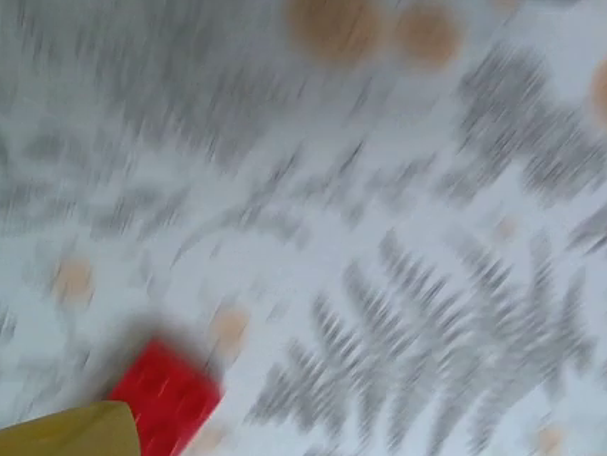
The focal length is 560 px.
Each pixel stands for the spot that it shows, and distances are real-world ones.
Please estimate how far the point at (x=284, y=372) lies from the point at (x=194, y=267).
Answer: ~5.5 cm
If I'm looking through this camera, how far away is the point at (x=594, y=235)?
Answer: ~24.8 cm
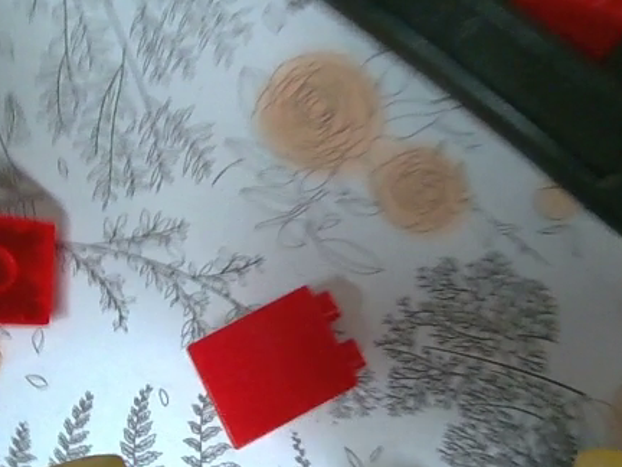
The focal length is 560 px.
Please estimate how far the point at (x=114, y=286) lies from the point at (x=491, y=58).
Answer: ~12.8 cm
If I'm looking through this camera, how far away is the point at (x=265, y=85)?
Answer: ~18.8 cm
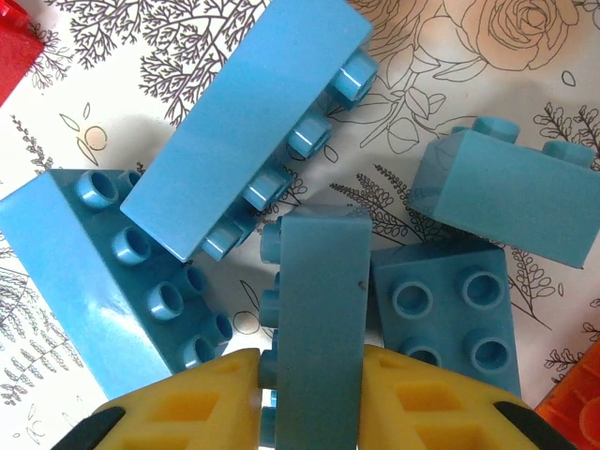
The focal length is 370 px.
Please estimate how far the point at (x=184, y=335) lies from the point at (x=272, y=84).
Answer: ~6.5 cm
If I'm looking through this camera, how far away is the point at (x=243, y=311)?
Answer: ~11.5 cm
